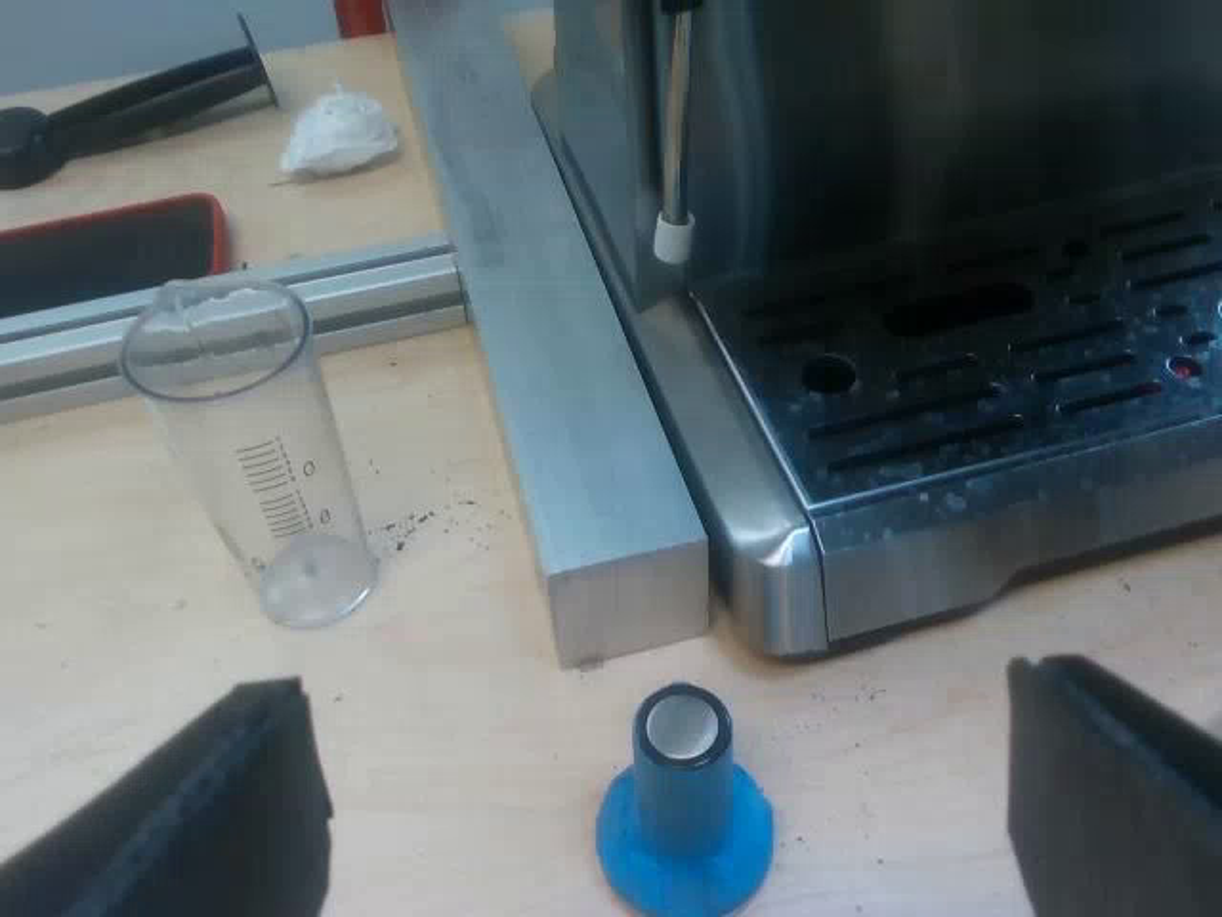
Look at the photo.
> Looking at the crumpled white tissue located at <340, 134>, how wide is it in inches? Format: JSON
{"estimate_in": 2.1}
> the blue tamper located at <684, 807> vs the metal bar located at <545, 325>, which is further away
Format: JSON
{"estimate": "metal bar"}
> closest to cam between the thin steam wand located at <673, 134> and the table located at <411, 526>? Format: JSON
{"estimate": "thin steam wand"}
